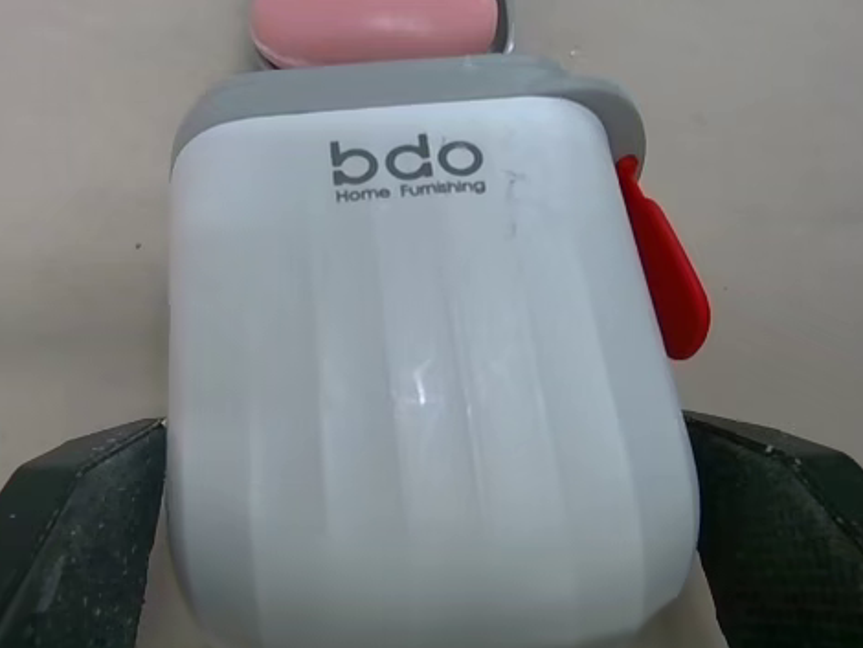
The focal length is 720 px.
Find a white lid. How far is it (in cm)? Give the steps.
Position in the image: (421, 412)
Opposite edges: (171, 427), (675, 393)
Size in the image = √((675 − 171)² + (427 − 393)²) = 505 px
Actual size ≈ 5.7 cm
Distance = focal length × actual size / size in the image = 720 × 5.7 / 505 = 8.1 cm
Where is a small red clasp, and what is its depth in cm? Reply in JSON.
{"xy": [665, 272], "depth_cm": 10.4}
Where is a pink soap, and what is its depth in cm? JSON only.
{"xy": [375, 2], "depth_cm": 13.1}
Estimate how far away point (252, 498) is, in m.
0.075
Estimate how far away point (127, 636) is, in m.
0.085
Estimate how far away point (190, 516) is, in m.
0.076
